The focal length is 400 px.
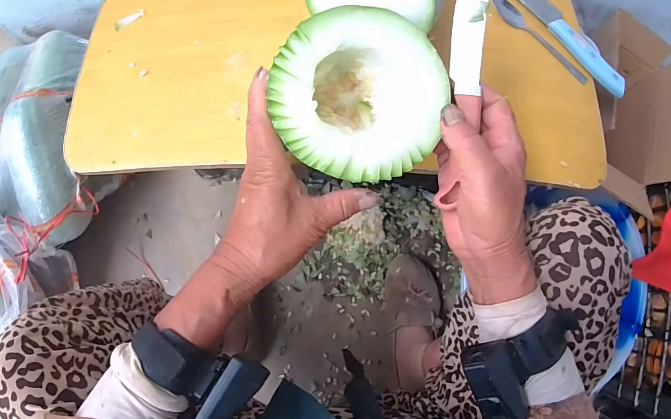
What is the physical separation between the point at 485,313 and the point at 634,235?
48.8cm

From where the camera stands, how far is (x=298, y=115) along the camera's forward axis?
25.6 centimetres

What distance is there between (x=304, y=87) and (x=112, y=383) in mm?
231

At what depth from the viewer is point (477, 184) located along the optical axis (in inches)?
9.28

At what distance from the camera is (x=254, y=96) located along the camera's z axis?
26.4 centimetres

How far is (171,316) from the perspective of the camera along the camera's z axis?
0.238 metres

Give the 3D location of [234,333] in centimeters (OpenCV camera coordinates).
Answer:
(-14.2, 17.0, 51.8)

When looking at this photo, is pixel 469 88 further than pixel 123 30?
No

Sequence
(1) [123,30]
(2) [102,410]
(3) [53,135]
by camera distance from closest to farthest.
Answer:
(2) [102,410] → (1) [123,30] → (3) [53,135]

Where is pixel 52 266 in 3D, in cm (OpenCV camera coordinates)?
(-47.1, 7.4, 52.9)

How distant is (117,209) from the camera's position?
2.130ft

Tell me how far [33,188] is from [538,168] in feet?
2.075

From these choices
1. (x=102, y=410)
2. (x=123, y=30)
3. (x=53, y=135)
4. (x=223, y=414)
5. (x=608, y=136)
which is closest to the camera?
(x=102, y=410)

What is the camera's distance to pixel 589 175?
1.208 ft

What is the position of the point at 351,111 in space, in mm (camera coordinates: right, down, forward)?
(13, -82, 320)

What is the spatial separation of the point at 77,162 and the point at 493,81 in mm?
444

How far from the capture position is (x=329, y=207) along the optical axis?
0.279m

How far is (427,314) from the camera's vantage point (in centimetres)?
56.8

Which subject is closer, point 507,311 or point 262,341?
point 507,311

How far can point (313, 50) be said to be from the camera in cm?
24.7

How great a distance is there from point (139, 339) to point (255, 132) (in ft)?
0.526

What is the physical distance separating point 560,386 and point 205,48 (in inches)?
17.64
